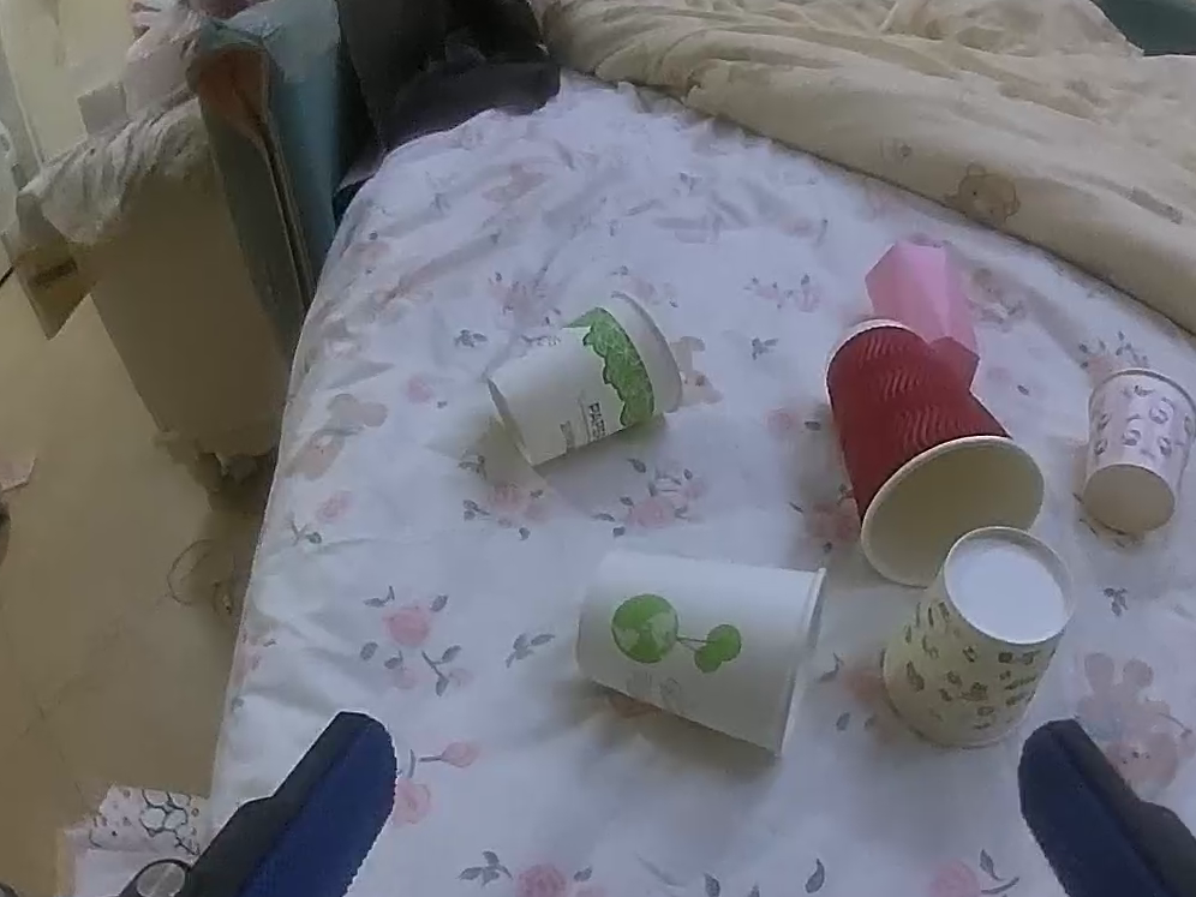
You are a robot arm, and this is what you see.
(1) If a cursor moved straight across the picture from left to right, would it pass the white-and-green cup at (x=587, y=396) before the pink cup at (x=924, y=294)?
Solution: yes
(2) Taking image rows numbered from the bottom, is the row of the red cup at (x=924, y=450) minus the row of the yellow patterned cup at (x=984, y=649) negative or positive?
Solution: positive
(3) Which way do you tap the yellow patterned cup at (x=984, y=649), right or left in this view, to open the gap between it and the white-and-green cup at (x=587, y=396)?
Solution: right
(4) Sweeping across the image from its right edge, which of the pink cup at (x=924, y=294) or the pink-patterned cup at (x=1140, y=450) would the gripper draw level with first?
Solution: the pink-patterned cup
(5) If a robot told to pick up whichever of the red cup at (x=924, y=450) or the pink-patterned cup at (x=1140, y=450) is on the right grabbed the wrong one, which did it grab?
Solution: the red cup
(6) Reading the photo as a north-up map, which of the red cup at (x=924, y=450) or the pink cup at (x=924, y=294) would you reach first when walking in from its northern edge?
Solution: the pink cup
